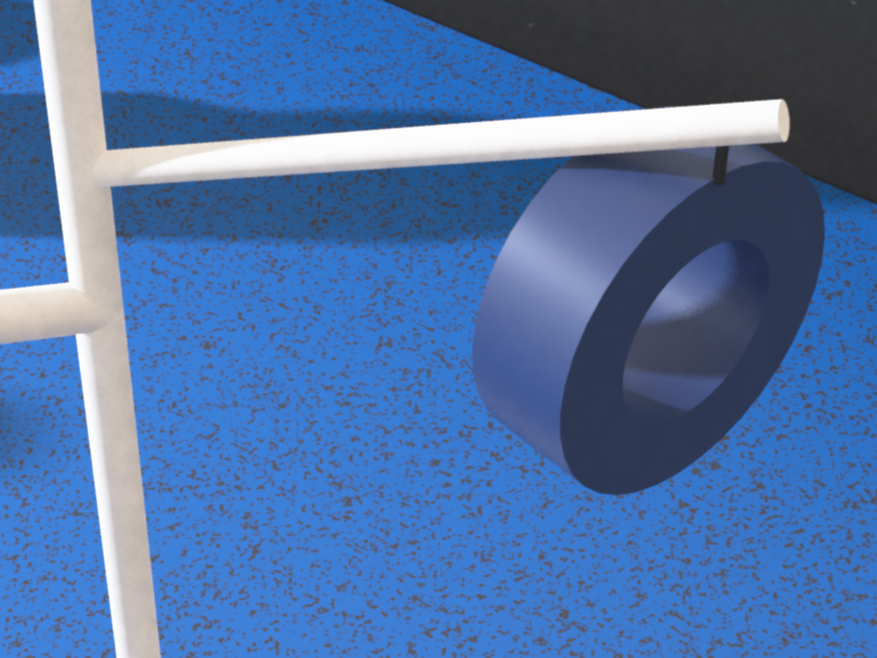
(1) How much distance lies between the surface at column 577, row 285 and the surface at column 623, row 248, point to point?
Solution: 0.8 centimetres.
(2) what's the real distance the surface at column 420, row 524 to the surface at column 193, row 539
Solution: 7.6 centimetres.
(3) How far is the surface at column 629, row 571 located from the surface at column 591, row 620?
Solution: 2.6 centimetres.
(4) How much more distant than the surface at column 623, row 248 is the surface at column 629, row 571?
Solution: 39.5 centimetres.
(5) Is the surface at column 193, row 539 less than 160 centimetres out from the lens?
Solution: Yes.
(6) Given the surface at column 577, row 285 and the surface at column 591, row 620, return the one farther from the camera.
Solution: The surface at column 591, row 620.
(7) Is the distance from the camera to the surface at column 293, row 138 smaller than the distance from the camera to the surface at column 420, row 524?
Solution: Yes.
